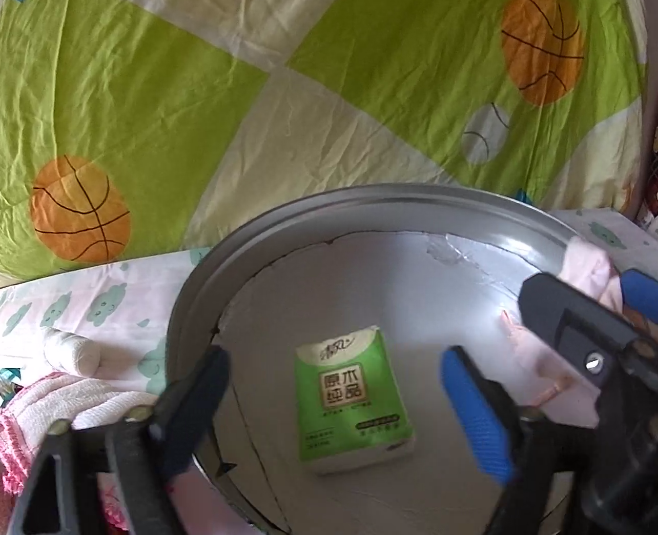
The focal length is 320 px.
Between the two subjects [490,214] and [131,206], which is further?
[131,206]

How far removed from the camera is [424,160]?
0.310 m

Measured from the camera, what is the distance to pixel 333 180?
0.320 metres

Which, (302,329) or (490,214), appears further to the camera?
(490,214)

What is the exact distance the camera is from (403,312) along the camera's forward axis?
222 millimetres

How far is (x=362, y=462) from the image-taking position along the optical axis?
0.415 ft

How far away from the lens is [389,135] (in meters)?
0.295

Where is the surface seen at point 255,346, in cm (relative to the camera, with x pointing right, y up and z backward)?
(-4.9, -5.2, -20.0)

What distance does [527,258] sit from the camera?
0.754 ft

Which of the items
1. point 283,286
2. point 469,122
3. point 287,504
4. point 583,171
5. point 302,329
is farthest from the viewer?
point 583,171

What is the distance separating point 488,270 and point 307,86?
22.9cm

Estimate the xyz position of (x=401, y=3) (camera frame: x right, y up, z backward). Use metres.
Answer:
(0.065, 0.243, -0.207)

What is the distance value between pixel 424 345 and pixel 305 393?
91 mm

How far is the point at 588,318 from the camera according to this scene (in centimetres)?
6.1

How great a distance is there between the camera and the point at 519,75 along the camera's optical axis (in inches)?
9.73

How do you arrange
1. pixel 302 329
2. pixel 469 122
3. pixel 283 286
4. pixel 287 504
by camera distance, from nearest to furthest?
pixel 287 504 → pixel 302 329 → pixel 283 286 → pixel 469 122

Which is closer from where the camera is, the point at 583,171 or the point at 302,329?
the point at 302,329

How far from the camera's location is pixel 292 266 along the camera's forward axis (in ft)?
0.852

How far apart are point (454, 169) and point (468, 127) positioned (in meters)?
0.051

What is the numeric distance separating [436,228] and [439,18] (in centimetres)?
21.6

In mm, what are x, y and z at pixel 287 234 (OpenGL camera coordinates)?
(-35, 27, -256)

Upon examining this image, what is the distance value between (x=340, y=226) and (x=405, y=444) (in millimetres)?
198

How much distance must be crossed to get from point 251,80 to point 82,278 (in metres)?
0.317
